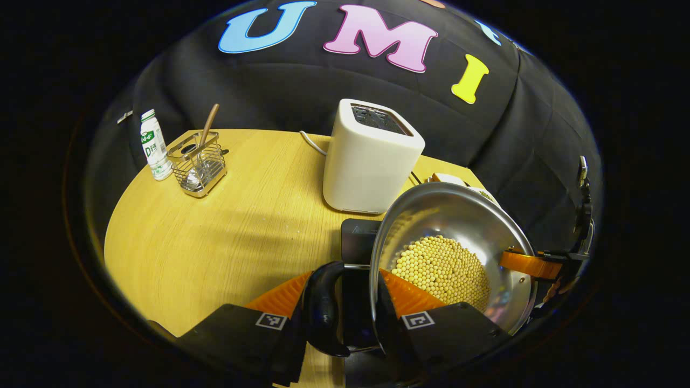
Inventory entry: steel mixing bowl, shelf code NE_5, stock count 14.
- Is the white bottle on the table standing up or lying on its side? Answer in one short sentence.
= The white bottle is standing upright.
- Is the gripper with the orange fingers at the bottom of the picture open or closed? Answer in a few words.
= Closed on a black object
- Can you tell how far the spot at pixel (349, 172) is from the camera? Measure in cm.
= 22.7
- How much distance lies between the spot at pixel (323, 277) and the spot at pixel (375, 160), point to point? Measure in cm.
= 16.0
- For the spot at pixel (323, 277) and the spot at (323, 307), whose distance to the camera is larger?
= spot at pixel (323, 277)
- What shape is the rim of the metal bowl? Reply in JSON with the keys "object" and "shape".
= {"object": "metal bowl rim", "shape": "round"}
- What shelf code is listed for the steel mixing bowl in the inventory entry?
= The shelf code listed for the steel mixing bowl is NE_5.
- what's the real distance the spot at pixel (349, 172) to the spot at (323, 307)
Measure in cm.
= 18.2
